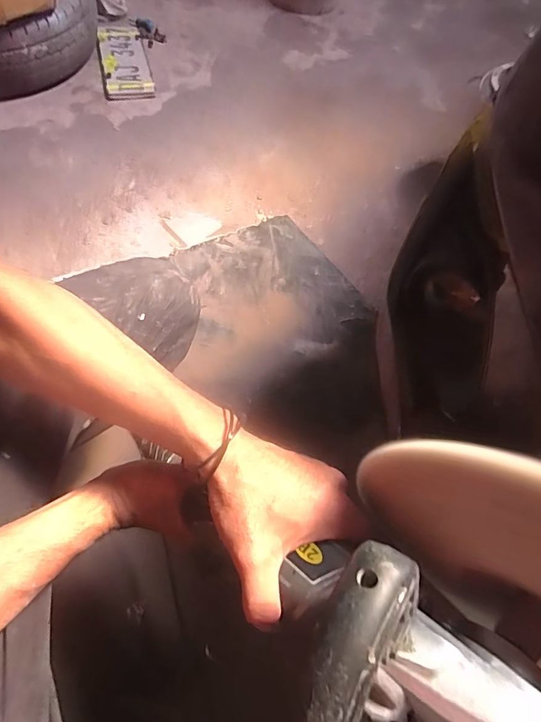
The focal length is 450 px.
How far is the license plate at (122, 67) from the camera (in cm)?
134.3
